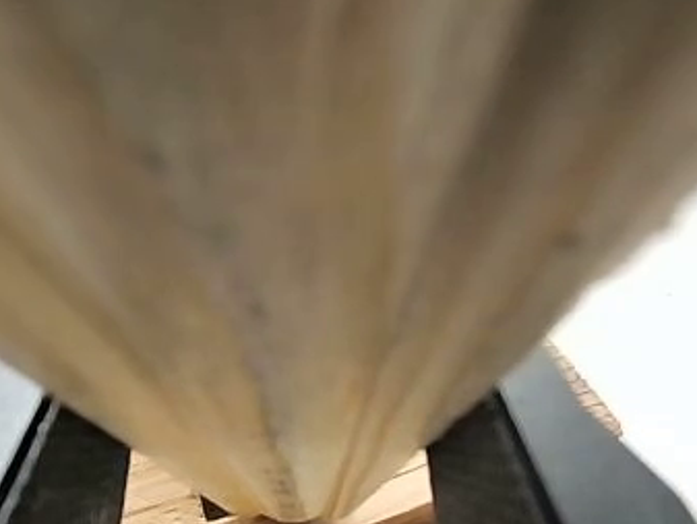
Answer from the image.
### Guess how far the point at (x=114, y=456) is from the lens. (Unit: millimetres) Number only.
79

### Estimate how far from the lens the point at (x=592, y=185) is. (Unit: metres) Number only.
0.05

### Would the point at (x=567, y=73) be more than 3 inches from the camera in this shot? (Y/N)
N

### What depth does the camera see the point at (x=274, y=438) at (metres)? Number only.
0.07

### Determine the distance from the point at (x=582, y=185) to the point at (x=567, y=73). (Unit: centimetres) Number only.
1

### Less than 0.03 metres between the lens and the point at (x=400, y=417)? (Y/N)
N

